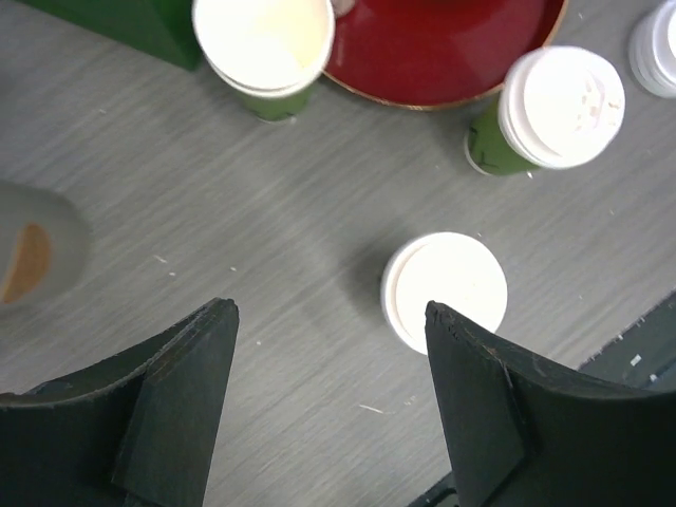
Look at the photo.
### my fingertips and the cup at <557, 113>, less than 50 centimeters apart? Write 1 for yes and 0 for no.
1

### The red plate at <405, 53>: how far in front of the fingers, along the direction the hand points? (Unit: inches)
12.7

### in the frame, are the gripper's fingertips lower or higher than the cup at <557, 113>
lower

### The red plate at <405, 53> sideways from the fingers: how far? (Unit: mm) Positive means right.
70

